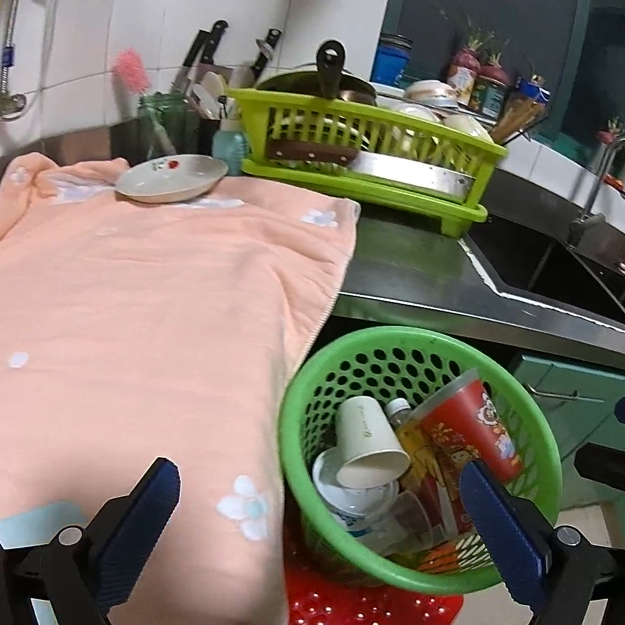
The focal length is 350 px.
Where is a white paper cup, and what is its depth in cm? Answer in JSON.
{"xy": [375, 458], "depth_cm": 34.0}
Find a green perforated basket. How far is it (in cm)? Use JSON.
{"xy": [384, 363], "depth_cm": 38.4}
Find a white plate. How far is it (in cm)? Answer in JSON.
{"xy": [176, 178], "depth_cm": 49.0}
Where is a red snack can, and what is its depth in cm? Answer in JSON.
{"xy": [457, 417], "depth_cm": 30.9}
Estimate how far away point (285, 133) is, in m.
0.418
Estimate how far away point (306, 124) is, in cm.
40.0
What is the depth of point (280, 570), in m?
0.187
